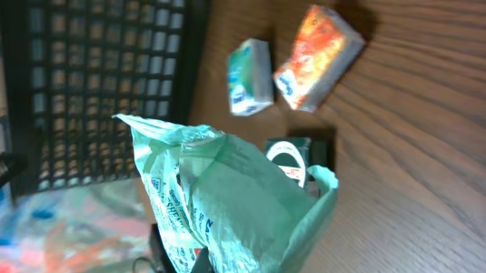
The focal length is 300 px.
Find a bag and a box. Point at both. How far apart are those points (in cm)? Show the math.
Bag: pixel (232, 207), depth ≈ 8.5 cm
Box: pixel (250, 83), depth ≈ 31.9 cm
Difference across the image ≈ 10.1 cm
Depth difference = 31.9 - 8.5 = 23.4 cm
Total distance = √(difference across the image² + depth difference²) = √(10.1² + 23.4²) = 25.5 cm
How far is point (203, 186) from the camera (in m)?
0.093
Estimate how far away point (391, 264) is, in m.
0.211
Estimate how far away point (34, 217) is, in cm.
96.5
